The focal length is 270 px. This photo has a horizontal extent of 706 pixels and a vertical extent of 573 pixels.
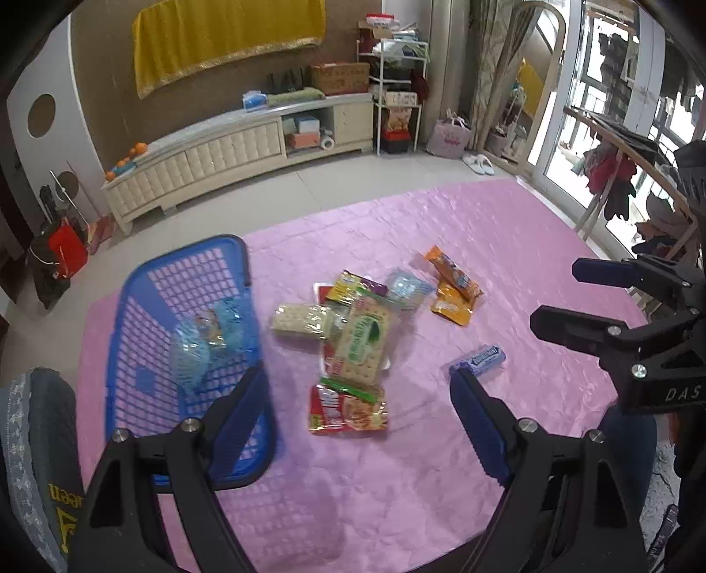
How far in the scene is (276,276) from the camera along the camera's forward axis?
0.418 metres

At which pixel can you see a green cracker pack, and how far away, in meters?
(363,340), 0.323 meters

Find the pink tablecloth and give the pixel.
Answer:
(485, 228)

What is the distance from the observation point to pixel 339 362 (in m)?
0.313

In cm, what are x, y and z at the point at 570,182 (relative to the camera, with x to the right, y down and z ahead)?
(151.1, -80.7, 134.9)

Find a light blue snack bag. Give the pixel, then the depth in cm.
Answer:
(192, 355), 27.0 cm

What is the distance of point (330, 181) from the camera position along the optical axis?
1411mm

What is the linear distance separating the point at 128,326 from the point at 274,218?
1.070 m

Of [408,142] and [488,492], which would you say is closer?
[488,492]

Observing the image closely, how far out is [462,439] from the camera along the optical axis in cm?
27.1

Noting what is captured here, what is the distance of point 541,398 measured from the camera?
0.292m

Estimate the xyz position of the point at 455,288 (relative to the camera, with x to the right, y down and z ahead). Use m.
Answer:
(0.150, -0.012, 0.398)

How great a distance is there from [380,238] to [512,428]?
0.430 metres

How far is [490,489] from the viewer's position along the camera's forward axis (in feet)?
0.747

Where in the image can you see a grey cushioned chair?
(30, 440)

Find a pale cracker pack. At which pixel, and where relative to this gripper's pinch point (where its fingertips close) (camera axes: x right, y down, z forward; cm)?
[304, 318], offset (-6.9, -0.5, 21.5)

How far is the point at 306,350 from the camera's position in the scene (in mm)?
342

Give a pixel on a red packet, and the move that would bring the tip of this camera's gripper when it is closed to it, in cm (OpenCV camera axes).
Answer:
[346, 411], offset (-1.3, 9.7, 16.0)

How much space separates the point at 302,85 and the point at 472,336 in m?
1.818

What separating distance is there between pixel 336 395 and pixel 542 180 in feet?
6.741

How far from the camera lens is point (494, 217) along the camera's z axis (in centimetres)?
52.5

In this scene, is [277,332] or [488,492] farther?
[277,332]

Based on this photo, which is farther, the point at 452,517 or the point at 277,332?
the point at 277,332
